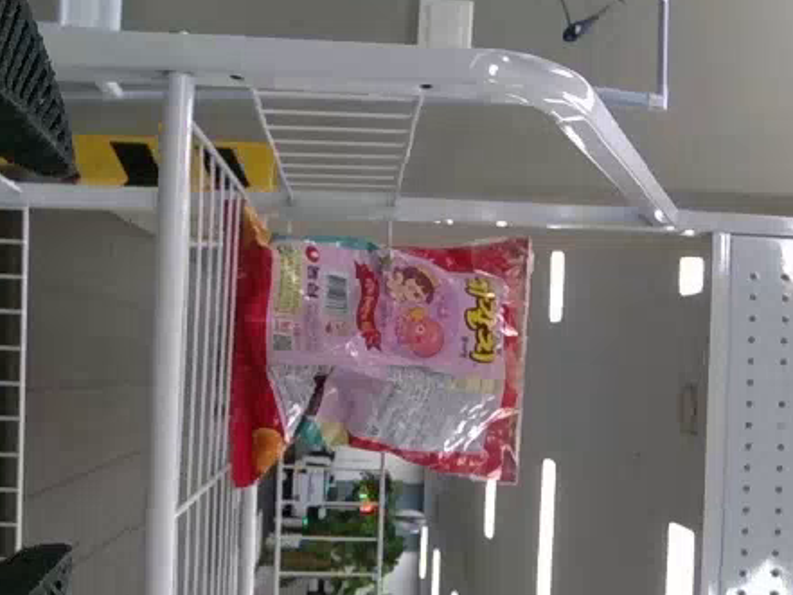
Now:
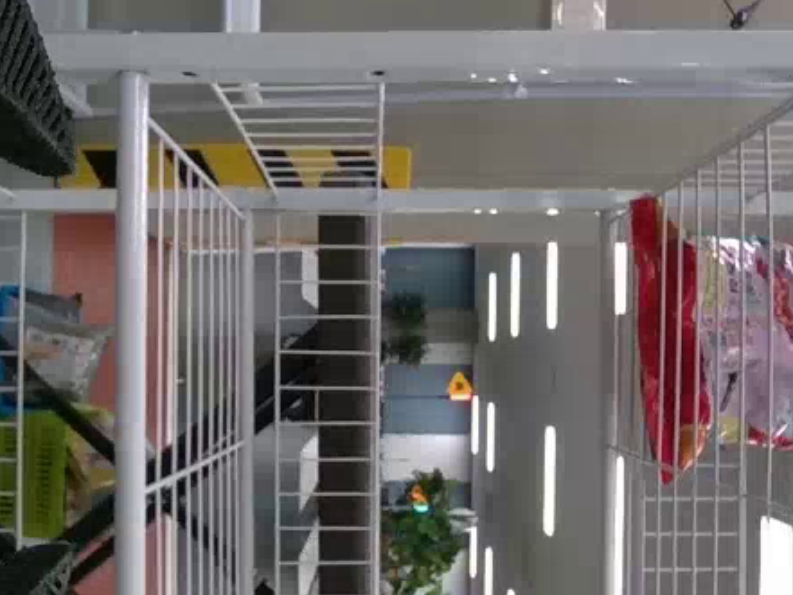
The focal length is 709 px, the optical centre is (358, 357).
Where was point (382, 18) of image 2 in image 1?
[339, 18]
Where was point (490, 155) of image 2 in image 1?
[441, 160]
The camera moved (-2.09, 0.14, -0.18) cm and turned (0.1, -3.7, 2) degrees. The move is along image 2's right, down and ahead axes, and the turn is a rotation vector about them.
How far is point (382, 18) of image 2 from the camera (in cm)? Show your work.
Same point in image 1: (339, 18)
Lens distortion: small
Corrected for the turn = (339, 18) rotated by (-0.1, 3.7, -2) degrees = (373, 20)
Shift in x = 373 − 382 = -9 px, too small to triangulate
Depth ≈ 153.3 cm
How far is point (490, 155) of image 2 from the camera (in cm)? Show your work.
Same point in image 1: (441, 160)
Lens distortion: small
Corrected for the turn = (441, 160) rotated by (-0.1, 3.7, -2) degrees = (481, 156)
Shift in x = 481 − 490 = -9 px, too small to triangulate
Depth ≈ 152.3 cm
